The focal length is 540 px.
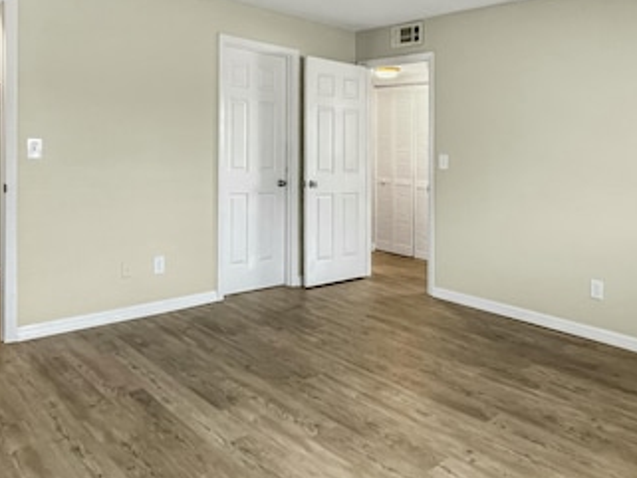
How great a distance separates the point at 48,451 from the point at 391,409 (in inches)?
60.7

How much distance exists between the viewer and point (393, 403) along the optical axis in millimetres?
2810

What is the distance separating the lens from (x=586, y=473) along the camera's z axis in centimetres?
227

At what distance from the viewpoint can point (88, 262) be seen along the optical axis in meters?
3.70

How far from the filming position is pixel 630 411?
2.83 meters

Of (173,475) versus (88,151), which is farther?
(88,151)

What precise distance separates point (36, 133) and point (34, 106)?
17 centimetres

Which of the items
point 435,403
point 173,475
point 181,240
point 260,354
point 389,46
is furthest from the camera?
point 389,46

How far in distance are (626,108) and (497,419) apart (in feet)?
7.59

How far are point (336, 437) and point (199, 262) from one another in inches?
88.4

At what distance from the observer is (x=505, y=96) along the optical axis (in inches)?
167

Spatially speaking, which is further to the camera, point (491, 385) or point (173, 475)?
point (491, 385)

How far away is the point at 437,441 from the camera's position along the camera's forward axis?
2461 millimetres

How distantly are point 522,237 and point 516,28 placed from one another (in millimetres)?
1614

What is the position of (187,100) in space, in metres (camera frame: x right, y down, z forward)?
(-1.01, -1.08, 4.08)

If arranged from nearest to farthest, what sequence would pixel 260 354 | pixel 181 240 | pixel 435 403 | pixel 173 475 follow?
pixel 173 475, pixel 435 403, pixel 260 354, pixel 181 240

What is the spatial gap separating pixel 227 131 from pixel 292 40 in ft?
3.56

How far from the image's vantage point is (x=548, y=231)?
4110 millimetres

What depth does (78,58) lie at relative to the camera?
3469 mm

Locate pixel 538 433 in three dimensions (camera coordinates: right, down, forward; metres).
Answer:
(1.00, 0.87, 2.57)

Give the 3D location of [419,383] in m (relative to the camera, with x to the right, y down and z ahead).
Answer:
(0.55, 0.78, 3.06)

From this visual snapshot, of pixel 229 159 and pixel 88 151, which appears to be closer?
pixel 88 151

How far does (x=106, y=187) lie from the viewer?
147 inches
